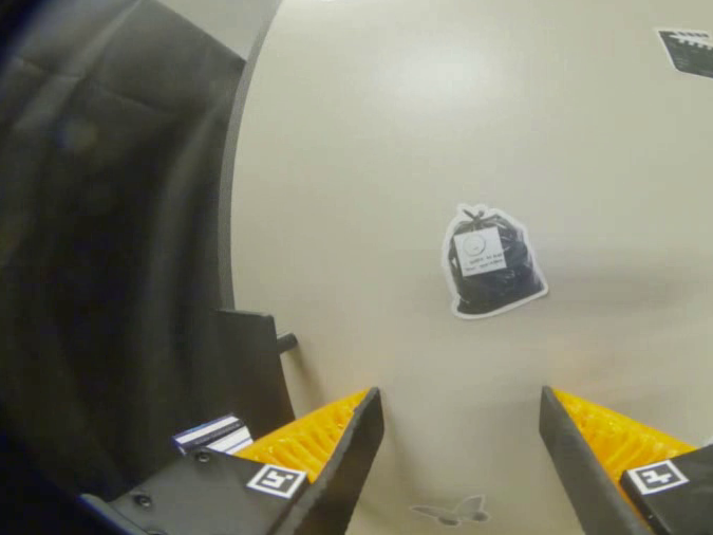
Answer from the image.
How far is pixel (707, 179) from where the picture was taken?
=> It's about 0.094m away.
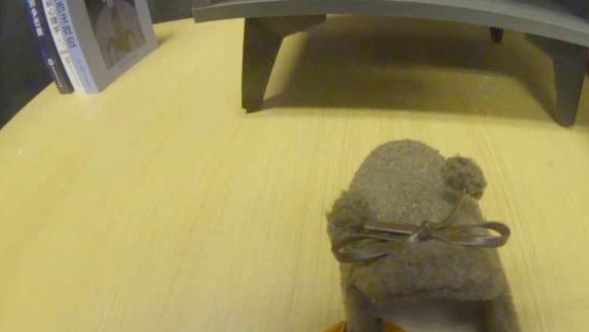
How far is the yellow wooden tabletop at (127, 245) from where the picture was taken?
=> It's about 0.236m away.
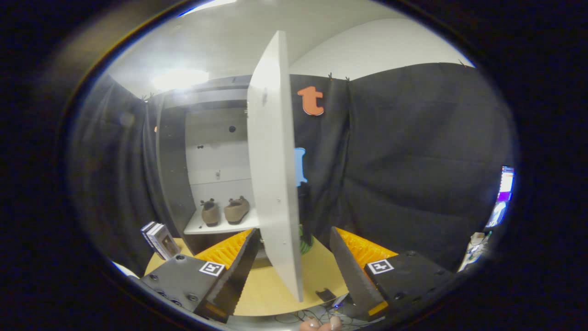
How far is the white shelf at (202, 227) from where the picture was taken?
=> It's about 0.487m away.
